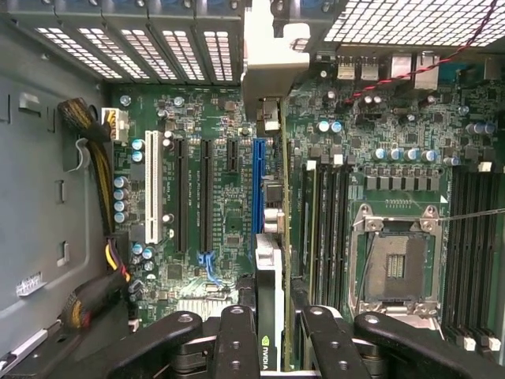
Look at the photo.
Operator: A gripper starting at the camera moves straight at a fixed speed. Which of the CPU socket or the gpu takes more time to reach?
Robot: The CPU socket.
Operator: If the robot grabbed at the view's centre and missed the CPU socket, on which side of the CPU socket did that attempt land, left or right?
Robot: Left.
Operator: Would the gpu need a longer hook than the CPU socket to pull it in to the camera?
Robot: No.
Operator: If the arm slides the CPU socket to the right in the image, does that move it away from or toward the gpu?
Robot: Away from.
